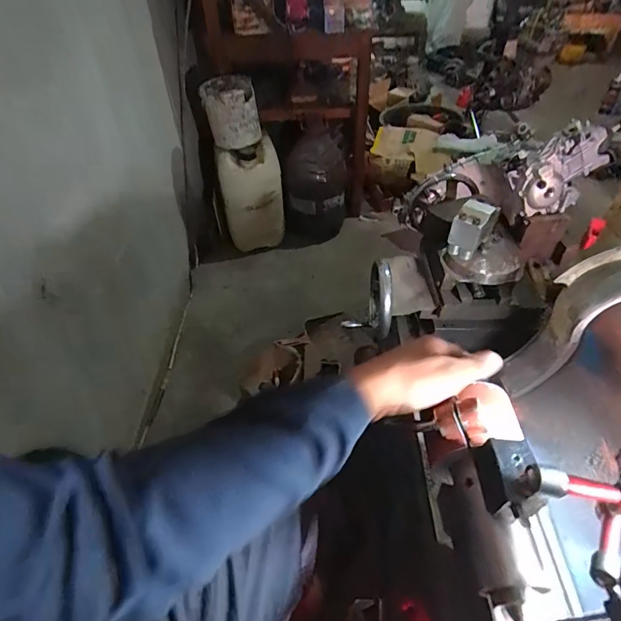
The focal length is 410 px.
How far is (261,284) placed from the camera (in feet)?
6.07

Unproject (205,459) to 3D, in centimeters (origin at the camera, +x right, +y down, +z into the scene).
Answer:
(-8.0, 11.4, 30.5)

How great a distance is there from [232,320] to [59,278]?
1063mm

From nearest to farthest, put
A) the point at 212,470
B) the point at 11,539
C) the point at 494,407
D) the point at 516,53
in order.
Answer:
the point at 11,539
the point at 212,470
the point at 494,407
the point at 516,53

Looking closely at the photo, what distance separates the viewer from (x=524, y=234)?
1.66m

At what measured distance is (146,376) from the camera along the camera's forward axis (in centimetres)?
129.0

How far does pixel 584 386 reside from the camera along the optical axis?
0.45 m

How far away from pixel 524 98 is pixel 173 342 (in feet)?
7.09

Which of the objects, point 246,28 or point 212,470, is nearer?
point 212,470

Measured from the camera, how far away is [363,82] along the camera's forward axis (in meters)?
1.58

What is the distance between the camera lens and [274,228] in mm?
1800

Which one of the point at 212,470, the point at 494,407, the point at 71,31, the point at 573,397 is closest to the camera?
the point at 212,470

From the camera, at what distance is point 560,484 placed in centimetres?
26.0

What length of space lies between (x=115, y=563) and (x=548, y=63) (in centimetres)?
250.8

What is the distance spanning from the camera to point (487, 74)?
7.353ft

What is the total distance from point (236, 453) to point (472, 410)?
18.8 centimetres

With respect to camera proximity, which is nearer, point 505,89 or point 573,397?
point 573,397

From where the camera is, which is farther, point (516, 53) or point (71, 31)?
point (516, 53)

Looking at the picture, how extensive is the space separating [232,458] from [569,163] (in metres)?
1.76

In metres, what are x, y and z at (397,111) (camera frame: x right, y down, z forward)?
(0.529, -1.207, 2.489)

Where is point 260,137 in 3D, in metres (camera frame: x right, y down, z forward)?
(-0.193, -0.658, 1.555)

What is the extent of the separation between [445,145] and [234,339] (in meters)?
1.43

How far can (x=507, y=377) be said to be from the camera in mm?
564
